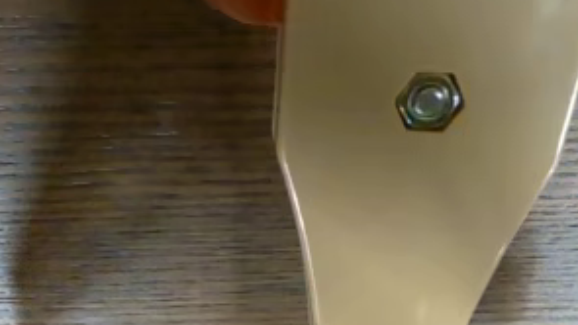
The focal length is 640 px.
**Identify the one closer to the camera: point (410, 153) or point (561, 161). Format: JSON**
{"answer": "point (410, 153)"}

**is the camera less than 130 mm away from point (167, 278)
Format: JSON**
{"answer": true}

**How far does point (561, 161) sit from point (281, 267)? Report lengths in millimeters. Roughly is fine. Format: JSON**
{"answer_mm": 45}

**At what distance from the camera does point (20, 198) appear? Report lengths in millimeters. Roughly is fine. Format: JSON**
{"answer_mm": 96}

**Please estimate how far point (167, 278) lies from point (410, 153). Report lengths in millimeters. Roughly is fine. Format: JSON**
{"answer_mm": 48}

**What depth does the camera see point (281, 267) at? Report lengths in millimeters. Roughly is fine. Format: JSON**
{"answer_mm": 101}

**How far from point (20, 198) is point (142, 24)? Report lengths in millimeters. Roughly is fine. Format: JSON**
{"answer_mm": 34}

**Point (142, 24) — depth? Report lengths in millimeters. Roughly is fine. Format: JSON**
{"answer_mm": 85}

